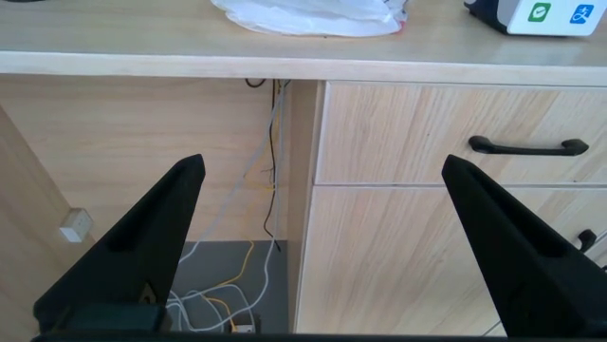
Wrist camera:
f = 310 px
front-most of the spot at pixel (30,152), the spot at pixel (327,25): spot at pixel (327,25)
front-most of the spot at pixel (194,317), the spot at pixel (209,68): spot at pixel (209,68)
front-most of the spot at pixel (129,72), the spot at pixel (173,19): spot at pixel (129,72)
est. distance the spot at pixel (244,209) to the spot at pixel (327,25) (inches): 34.2
